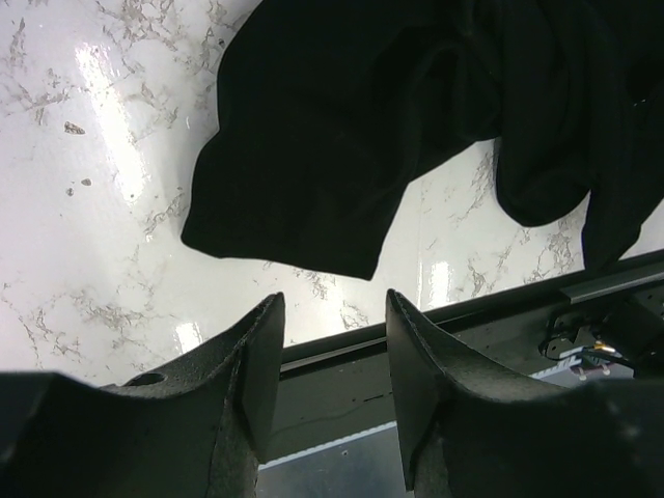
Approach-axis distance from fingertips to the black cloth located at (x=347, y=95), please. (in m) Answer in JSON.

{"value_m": 0.145}

